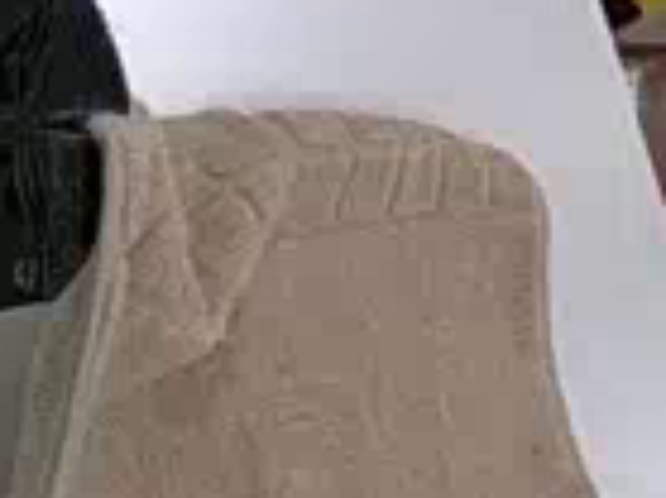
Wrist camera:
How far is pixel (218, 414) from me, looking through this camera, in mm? 320 millimetres
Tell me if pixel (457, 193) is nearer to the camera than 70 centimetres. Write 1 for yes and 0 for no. 1
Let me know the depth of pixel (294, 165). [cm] 35.4 centimetres
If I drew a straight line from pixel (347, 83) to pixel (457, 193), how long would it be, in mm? 62 millimetres
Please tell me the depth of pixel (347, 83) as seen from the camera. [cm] 40.6 centimetres
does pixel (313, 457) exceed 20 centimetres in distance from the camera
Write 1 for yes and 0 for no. 1
